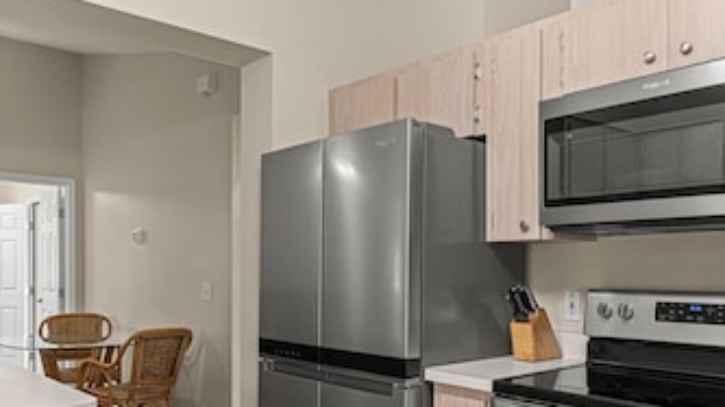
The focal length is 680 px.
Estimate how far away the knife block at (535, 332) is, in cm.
243.2
